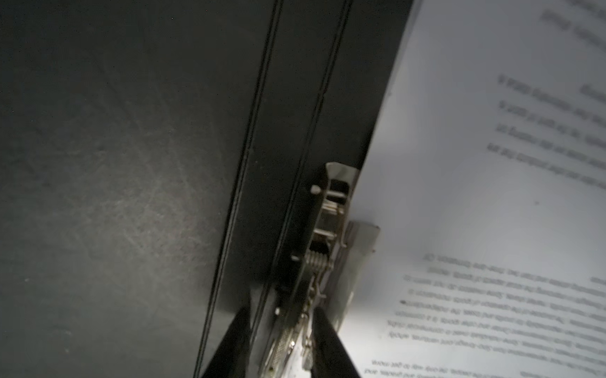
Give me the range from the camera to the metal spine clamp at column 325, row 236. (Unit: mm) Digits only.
88
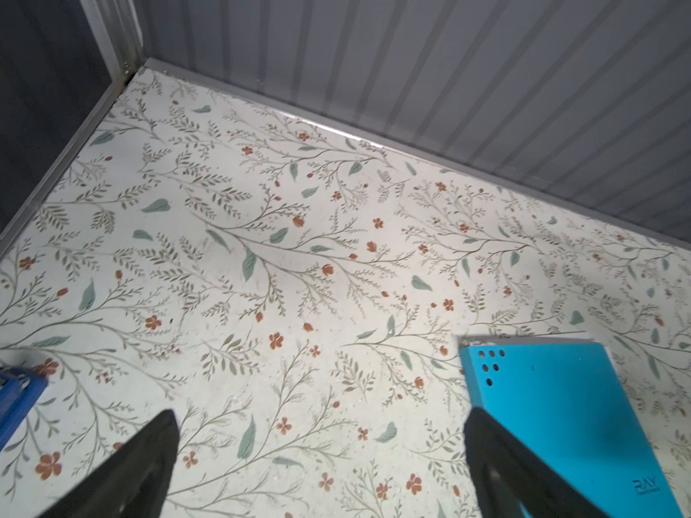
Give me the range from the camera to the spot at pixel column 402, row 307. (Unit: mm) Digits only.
384
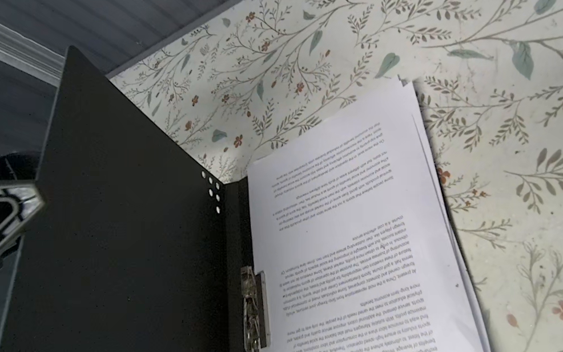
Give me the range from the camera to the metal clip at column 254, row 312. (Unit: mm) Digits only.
403
